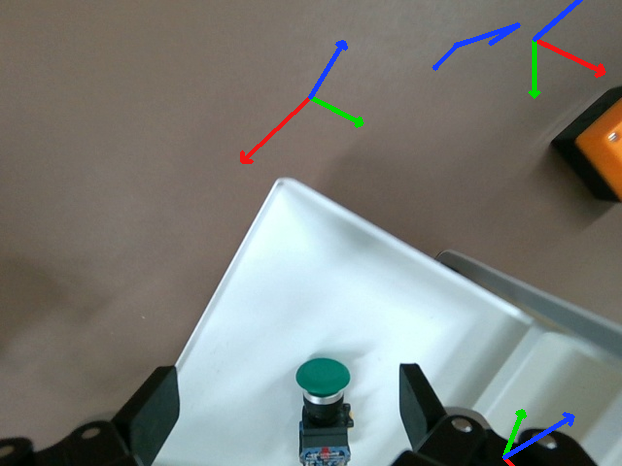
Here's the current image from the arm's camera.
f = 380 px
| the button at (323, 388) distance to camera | 263mm |
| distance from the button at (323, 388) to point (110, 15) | 345mm |
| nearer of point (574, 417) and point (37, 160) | point (574, 417) |
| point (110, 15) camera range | 312mm |
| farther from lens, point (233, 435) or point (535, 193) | point (535, 193) |
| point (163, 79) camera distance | 323mm |
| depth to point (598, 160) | 298mm |
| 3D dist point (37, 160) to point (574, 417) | 447mm |
